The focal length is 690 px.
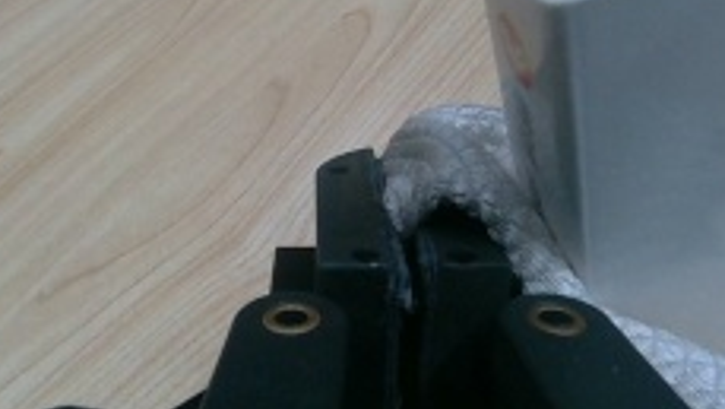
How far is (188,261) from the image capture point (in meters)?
0.184

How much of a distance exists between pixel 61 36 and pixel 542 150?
21.5cm

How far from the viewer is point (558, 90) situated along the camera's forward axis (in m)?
0.075

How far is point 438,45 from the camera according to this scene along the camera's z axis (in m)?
0.224

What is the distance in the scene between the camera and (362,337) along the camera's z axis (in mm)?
83

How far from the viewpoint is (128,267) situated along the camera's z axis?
18.5 centimetres

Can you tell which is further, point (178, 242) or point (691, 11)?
point (178, 242)

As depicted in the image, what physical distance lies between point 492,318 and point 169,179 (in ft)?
0.463

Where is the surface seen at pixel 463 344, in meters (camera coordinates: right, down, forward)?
(0.012, 0.017, 0.083)

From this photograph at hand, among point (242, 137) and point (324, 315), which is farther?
point (242, 137)

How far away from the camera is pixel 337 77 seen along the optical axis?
0.220m

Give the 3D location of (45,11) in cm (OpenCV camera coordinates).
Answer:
(-12.2, -7.5, 25.6)

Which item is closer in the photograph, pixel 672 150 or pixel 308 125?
pixel 672 150

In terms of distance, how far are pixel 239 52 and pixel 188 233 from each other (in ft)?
0.240

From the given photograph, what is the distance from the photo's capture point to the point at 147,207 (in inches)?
7.72

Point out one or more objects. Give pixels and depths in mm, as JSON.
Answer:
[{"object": "white textured cloth", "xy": [457, 163], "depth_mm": 100}]

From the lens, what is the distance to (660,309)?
100mm

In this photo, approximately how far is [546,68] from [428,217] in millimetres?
29
